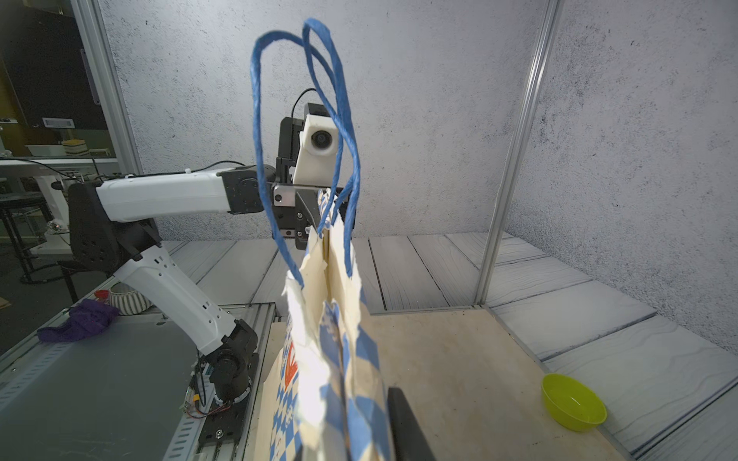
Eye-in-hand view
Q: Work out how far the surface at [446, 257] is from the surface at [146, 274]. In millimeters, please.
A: 731
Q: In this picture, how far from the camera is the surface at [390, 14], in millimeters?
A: 600
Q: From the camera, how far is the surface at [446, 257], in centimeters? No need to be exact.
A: 83
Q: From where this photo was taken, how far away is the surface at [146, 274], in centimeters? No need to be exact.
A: 40
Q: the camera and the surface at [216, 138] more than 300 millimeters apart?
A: Yes.
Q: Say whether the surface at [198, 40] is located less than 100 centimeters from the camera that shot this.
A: Yes.
